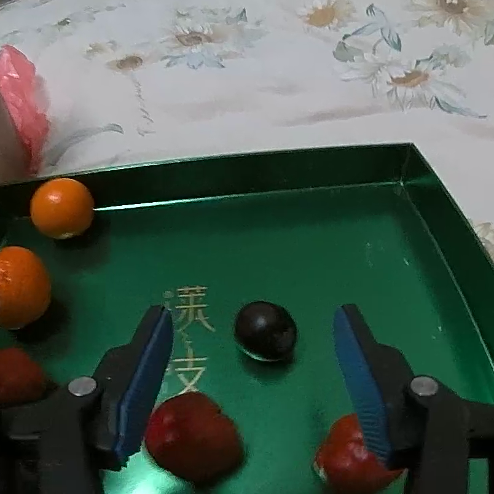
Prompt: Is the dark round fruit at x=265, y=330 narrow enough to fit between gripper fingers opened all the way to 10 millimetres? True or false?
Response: False

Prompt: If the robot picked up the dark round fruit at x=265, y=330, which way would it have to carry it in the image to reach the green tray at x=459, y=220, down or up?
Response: up

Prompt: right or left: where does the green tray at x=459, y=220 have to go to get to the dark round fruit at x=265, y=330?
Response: left

